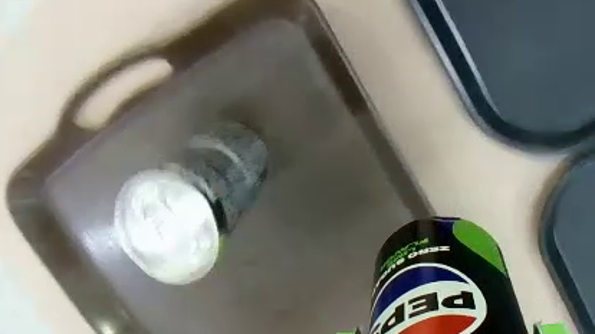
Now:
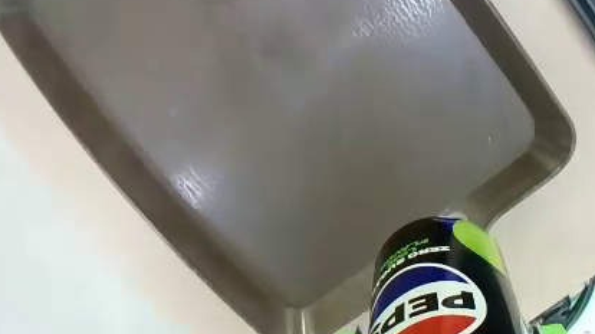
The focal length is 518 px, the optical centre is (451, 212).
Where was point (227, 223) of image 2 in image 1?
out of view
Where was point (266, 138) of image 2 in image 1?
out of view
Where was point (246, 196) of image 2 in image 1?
out of view
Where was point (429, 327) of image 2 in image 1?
on the gripper
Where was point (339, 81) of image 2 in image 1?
out of view
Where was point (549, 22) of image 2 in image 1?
[545, 315]
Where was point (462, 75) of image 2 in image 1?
out of view
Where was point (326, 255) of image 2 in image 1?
out of view
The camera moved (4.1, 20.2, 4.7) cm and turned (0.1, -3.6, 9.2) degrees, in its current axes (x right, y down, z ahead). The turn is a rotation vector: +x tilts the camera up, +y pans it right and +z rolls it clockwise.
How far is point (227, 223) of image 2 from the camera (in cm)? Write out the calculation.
Match in image 1: out of view, so can't triangulate
Estimated depth ≈ 37.5 cm
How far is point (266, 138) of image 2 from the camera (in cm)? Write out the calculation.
Match in image 1: out of view, so can't triangulate
Estimated depth ≈ 35.2 cm
